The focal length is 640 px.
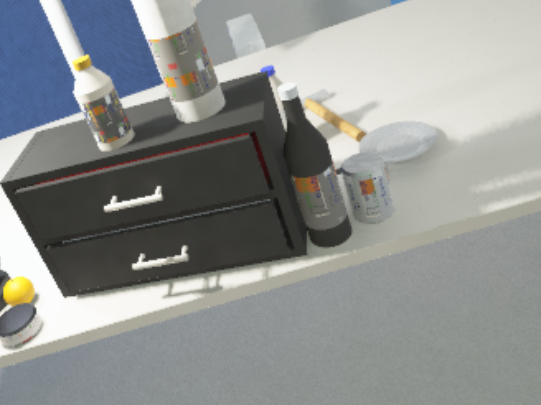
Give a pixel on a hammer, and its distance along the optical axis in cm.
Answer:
(330, 116), 149.3 cm

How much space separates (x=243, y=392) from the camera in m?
2.124

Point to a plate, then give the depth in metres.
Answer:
[399,140], 1.364 metres

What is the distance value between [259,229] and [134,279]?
265 mm

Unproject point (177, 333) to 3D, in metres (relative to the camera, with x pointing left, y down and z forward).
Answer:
(0.355, 0.494, 2.427)

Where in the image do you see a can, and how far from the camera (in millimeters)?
(368, 188), 1122 millimeters

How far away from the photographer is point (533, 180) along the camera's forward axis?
3.785 ft

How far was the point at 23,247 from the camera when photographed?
143.3 cm

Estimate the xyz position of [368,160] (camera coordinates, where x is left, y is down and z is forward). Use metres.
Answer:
(-0.168, -0.074, 1.134)

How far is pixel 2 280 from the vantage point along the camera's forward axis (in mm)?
1276

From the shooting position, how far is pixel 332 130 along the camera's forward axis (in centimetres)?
148.5

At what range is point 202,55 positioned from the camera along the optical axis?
1015mm

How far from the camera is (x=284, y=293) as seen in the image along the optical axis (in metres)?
2.455

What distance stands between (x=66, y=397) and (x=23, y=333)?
1.287 metres

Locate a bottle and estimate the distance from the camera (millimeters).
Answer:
(101,106), 1016 millimeters

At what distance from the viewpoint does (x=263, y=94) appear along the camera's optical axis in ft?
3.509
